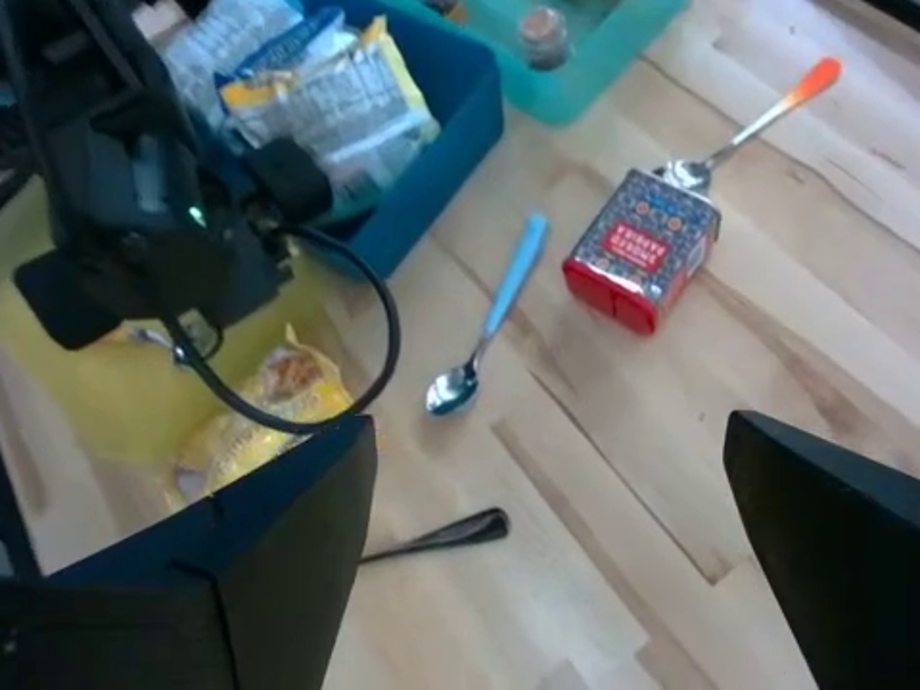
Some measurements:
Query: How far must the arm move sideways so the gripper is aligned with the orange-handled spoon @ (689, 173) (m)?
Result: right by 0.113 metres
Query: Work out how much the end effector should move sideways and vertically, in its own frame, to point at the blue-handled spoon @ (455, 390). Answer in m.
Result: left by 0.043 metres / down by 0.116 metres
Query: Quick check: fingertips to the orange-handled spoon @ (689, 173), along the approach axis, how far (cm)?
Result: 33.8 centimetres
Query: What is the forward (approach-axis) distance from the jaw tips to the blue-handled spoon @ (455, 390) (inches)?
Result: 10.6 inches
